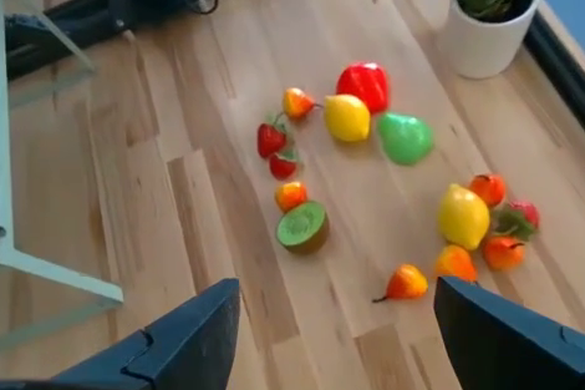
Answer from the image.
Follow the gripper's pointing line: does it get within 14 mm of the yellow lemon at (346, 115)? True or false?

False.

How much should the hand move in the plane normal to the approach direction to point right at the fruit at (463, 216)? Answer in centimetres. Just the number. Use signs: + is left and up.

-12.2, -5.9

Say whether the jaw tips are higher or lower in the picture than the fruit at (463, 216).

Lower.

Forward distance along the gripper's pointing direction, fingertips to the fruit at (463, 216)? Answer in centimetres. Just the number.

22.5

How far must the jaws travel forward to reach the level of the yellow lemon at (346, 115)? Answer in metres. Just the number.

0.310

